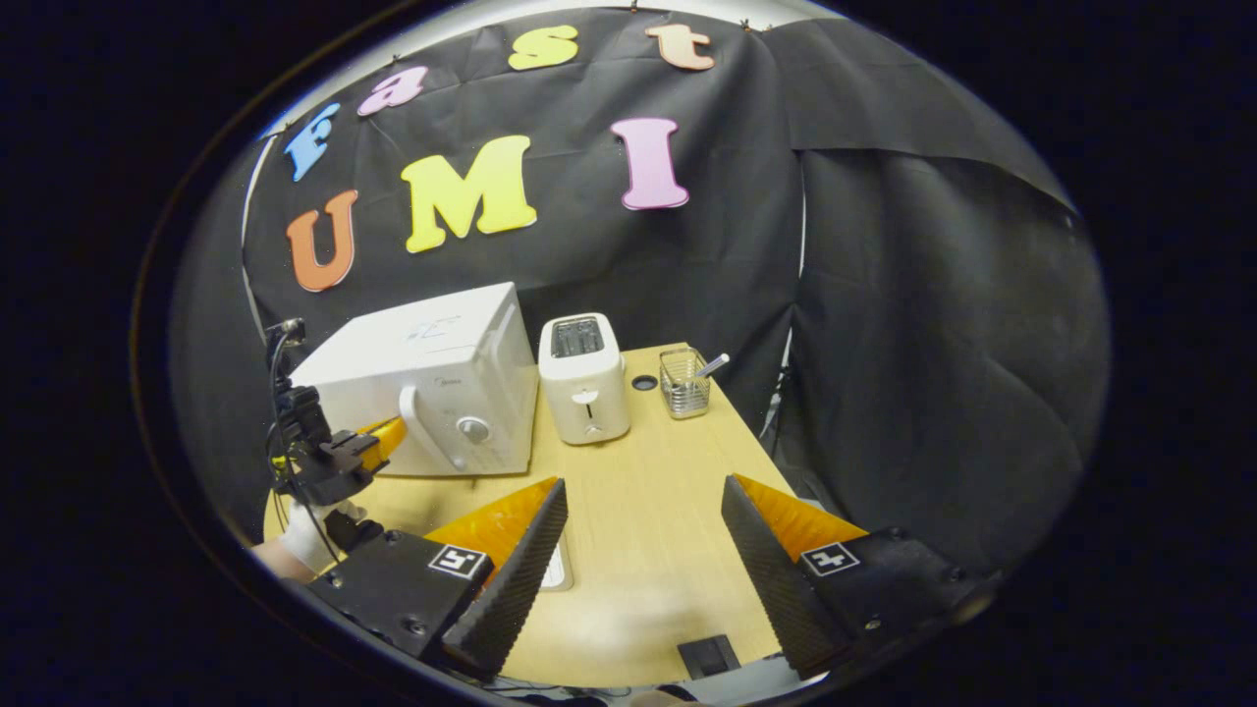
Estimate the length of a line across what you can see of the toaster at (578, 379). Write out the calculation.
True size ≈ 12.4 cm
Opposite edges: (541, 385), (624, 373)
Apparent size = √((624 - 541)² + (385 - 373)²) = 84 px
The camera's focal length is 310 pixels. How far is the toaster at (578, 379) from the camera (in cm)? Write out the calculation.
Distance from the camera = focal length × true size / apparent size = 310 × 12.4 / 84 = 45.8 cm
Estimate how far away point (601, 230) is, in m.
0.73
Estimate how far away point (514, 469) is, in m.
0.44
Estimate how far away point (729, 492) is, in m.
0.13
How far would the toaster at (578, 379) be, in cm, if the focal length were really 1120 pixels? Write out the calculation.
Distance from the camera = focal length × true size / apparent size = 1120 × 12.4 / 84 = 165.3 cm
